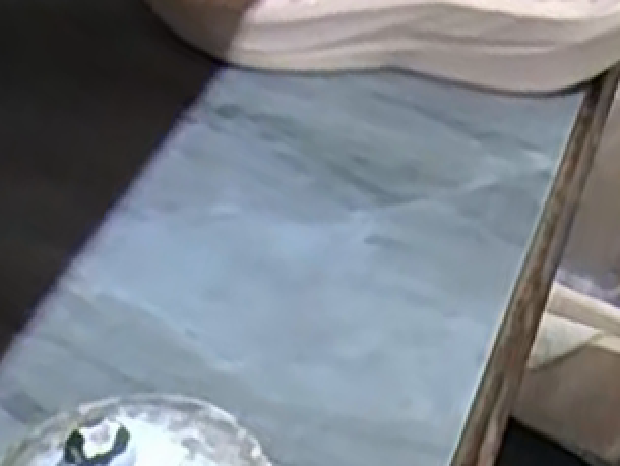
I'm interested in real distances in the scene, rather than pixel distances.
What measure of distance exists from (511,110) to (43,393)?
0.840 ft

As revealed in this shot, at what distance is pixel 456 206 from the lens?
606 millimetres

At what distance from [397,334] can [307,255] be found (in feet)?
0.228

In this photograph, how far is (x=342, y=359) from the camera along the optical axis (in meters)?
0.533

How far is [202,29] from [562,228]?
8.77 inches

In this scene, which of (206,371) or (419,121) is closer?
(206,371)

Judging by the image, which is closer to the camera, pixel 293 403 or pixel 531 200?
pixel 293 403

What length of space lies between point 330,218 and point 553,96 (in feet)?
0.438

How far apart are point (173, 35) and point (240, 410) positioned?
0.279 metres

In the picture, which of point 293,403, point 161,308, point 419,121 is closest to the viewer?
point 293,403

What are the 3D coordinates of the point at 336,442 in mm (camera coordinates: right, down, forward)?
(10, 75, 503)

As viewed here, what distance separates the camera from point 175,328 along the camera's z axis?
22.23 inches

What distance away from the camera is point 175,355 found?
54.8 centimetres

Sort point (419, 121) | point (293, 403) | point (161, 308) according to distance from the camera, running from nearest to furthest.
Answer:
point (293, 403) < point (161, 308) < point (419, 121)

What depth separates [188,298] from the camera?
0.577 meters

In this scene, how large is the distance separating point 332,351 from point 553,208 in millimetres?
139

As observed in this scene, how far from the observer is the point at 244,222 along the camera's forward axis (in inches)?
24.16

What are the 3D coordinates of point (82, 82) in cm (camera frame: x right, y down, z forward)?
(-11.6, -7.7, 72.0)

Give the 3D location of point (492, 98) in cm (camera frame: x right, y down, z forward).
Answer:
(8.8, -6.5, 66.9)

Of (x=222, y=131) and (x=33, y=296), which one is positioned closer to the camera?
(x=33, y=296)

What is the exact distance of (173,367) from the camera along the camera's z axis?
0.543 metres

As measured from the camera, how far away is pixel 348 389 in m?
0.521

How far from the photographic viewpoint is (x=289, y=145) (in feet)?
2.176
